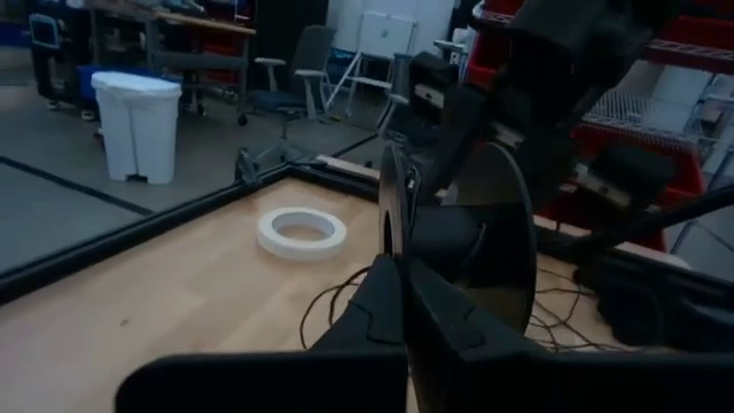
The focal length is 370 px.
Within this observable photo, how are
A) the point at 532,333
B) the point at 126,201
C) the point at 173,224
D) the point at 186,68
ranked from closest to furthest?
the point at 532,333 → the point at 173,224 → the point at 126,201 → the point at 186,68

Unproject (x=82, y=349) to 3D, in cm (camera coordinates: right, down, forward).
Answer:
(-21.6, 10.5, 27.6)

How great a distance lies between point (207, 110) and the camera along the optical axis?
4.426m

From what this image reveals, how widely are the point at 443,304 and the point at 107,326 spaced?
1.079 feet

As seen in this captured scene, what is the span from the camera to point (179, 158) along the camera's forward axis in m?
2.879

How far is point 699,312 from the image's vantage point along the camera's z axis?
0.420 m

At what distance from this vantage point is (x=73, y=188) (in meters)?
2.158

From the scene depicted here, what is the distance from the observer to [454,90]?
259mm

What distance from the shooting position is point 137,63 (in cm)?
322.9

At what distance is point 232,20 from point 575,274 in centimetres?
419.9

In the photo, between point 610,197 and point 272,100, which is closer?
point 610,197

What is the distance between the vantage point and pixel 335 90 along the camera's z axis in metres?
4.988

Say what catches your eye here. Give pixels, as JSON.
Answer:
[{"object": "round black puck", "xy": [476, 248]}]

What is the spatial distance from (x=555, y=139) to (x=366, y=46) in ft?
16.039

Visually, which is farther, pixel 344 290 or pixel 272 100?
pixel 272 100

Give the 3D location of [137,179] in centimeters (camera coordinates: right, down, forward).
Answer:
(-151.4, -19.8, 240.3)

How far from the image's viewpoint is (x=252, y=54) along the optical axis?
353.2 cm

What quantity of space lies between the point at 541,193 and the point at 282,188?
468 millimetres
